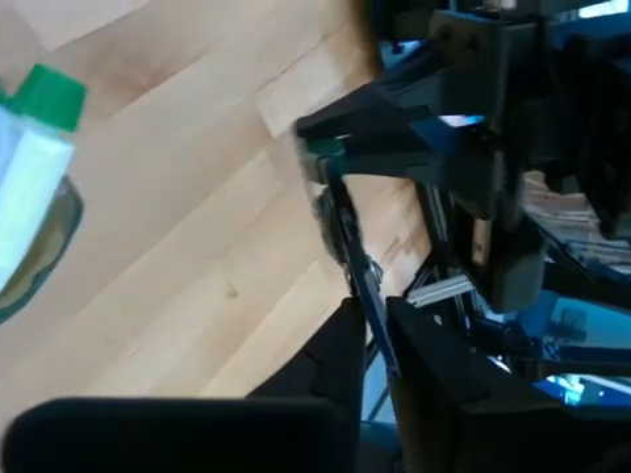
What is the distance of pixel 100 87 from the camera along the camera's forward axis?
0.289 metres

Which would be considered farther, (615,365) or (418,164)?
(615,365)

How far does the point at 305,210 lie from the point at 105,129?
8.41 inches

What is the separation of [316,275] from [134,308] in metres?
0.209

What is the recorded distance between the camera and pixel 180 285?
36.1cm

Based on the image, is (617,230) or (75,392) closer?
(617,230)

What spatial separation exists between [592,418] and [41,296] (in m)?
0.325

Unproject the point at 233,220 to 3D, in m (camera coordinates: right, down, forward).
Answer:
(-0.074, -0.015, 0.389)

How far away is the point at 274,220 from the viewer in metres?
0.425

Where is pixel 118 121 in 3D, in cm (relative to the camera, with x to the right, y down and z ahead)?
(-13.7, -8.0, 30.2)

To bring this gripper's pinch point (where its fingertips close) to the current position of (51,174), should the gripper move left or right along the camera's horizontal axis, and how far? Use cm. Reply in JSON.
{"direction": "left", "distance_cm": 8.7}

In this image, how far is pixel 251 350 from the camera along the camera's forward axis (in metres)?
0.435

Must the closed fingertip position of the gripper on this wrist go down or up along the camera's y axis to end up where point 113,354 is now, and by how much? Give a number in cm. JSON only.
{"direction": "down", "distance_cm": 7.0}

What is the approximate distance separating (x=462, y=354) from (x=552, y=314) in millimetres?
3146

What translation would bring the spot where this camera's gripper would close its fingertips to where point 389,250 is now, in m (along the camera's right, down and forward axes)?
(0.090, -0.001, 0.487)

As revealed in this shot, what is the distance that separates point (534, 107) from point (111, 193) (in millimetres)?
273

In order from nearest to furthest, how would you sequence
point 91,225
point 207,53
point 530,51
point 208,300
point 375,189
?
point 530,51
point 91,225
point 207,53
point 208,300
point 375,189

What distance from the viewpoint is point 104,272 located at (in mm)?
313

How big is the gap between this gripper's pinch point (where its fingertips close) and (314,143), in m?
0.087

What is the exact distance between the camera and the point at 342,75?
18.16 inches

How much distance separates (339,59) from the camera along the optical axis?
0.454 m

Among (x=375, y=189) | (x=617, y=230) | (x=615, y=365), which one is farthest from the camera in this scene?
(x=615, y=365)

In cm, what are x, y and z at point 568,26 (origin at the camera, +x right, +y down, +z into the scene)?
(9.6, -8.0, 15.7)

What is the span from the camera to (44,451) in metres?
0.037

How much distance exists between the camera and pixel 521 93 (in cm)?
15.9

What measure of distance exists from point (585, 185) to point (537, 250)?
0.043 m
